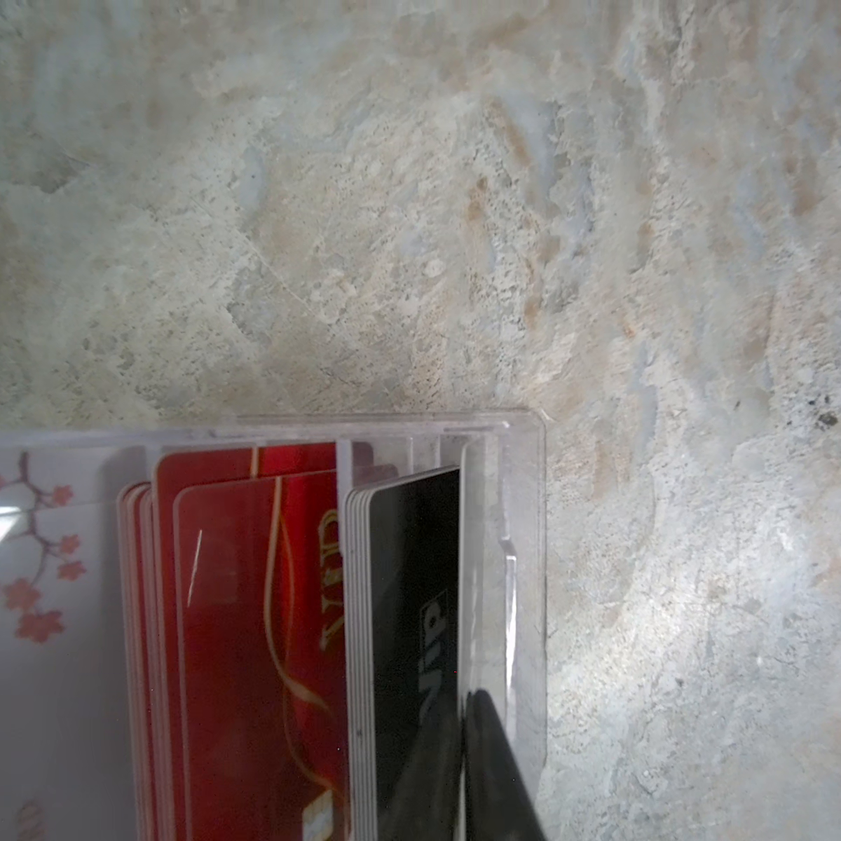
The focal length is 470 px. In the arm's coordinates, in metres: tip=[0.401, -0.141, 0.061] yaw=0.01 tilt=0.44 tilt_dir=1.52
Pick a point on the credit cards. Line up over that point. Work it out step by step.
Credit cards: at (246, 619)
Going straight down, the gripper lands at: (451, 660)
Offset right in the image ≈ -0.040 m
Offset up in the image ≈ 0.020 m
Image right, in the arm's axes = (cos(yaw), sin(yaw)) = (cos(0.01), sin(0.01)) = (1.000, 0.010)
Image up, in the arm's axes = (-sin(yaw), cos(yaw)) = (-0.010, 1.000)
Move = offset right · image right + offset up · image up = -0.040 · (1.000, 0.010) + 0.020 · (-0.010, 1.000) = (-0.040, 0.020) m
Goal = tip + move = (0.401, -0.141) + (-0.040, 0.020) = (0.361, -0.121) m
Length of the move = √((-0.040)² + 0.020²) = 0.045 m
Lined up already (within 0.02 m)? 0.045 ≥ 0.02, so no
